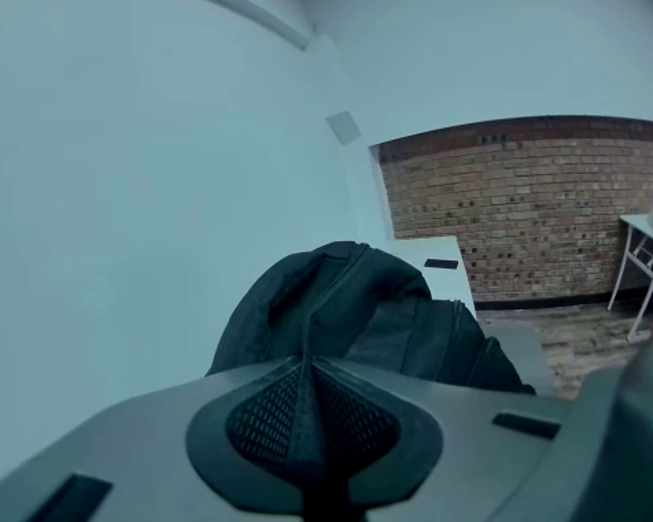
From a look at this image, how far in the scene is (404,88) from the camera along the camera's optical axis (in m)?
0.98

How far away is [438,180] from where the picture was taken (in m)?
1.28

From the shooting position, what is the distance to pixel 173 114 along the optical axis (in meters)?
0.34

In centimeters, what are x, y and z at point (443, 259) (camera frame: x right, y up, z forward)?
(61.5, 0.6, 103.1)

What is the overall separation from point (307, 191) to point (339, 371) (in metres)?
0.84

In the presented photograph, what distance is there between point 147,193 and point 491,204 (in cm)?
173.6

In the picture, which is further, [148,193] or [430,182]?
[430,182]

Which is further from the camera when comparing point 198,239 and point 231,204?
point 231,204

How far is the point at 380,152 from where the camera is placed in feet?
4.41

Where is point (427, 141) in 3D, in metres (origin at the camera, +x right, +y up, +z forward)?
(0.673, 0.770, 1.196)

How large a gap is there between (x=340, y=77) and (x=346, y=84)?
5.5 centimetres

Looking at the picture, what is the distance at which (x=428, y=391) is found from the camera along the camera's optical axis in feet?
0.23

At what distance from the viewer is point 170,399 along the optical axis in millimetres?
55

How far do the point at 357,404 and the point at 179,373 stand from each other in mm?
471

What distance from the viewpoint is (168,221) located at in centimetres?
35.8

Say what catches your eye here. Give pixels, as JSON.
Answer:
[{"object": "backpack", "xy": [332, 304]}]

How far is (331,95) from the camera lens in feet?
3.50

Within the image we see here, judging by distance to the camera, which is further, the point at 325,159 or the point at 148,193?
the point at 325,159
